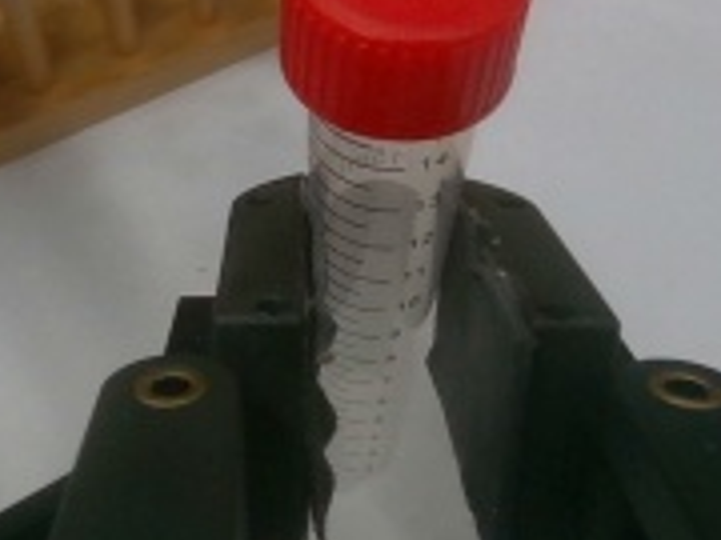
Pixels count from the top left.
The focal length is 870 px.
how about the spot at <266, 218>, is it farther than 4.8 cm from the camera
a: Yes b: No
a: Yes
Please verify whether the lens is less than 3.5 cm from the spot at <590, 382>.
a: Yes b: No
b: No
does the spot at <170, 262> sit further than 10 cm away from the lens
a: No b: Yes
b: Yes
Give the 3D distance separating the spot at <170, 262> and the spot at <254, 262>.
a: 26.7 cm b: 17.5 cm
b: 17.5 cm
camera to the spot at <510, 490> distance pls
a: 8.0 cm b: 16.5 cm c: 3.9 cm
a: 8.0 cm
